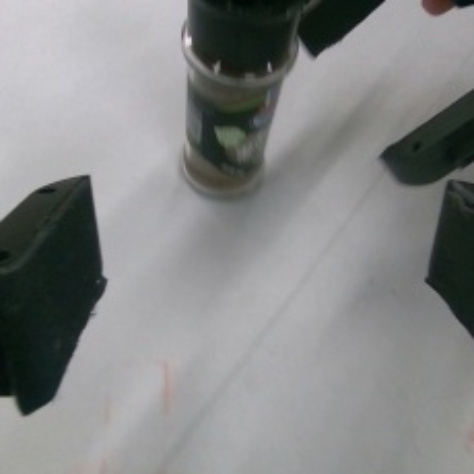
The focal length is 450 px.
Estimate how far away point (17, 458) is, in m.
0.160
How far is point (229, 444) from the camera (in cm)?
17.1
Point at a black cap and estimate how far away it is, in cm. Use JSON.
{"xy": [240, 29], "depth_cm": 13.6}
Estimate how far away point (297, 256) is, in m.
0.211
